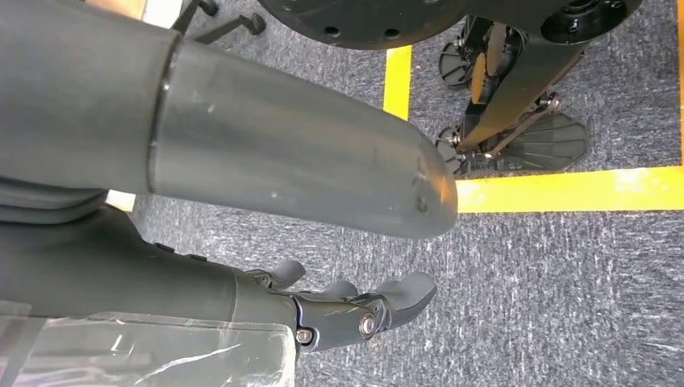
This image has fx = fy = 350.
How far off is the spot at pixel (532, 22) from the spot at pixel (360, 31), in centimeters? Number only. 14.4
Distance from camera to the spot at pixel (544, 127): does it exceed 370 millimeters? yes
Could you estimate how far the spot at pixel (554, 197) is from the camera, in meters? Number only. 0.614
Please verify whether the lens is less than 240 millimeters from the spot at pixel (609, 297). no
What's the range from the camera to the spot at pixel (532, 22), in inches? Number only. 9.9
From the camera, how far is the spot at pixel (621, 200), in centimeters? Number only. 55.9
